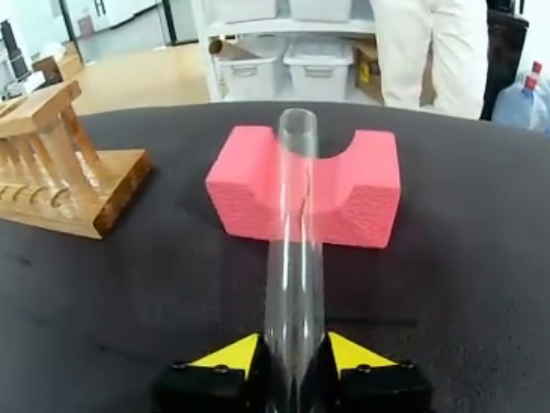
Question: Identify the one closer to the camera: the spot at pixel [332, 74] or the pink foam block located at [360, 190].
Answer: The pink foam block located at [360, 190] is the nearer one.

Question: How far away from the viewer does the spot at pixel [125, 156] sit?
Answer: Somewhere near 20.1 cm.

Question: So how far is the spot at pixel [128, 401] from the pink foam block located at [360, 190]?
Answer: Estimated: 13.1 cm.

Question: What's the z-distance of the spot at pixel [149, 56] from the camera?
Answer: Somewhere near 290.6 cm.

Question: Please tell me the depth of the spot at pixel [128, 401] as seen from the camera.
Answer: Roughly 10.3 cm from the viewpoint.

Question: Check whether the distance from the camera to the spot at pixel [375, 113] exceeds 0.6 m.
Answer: No

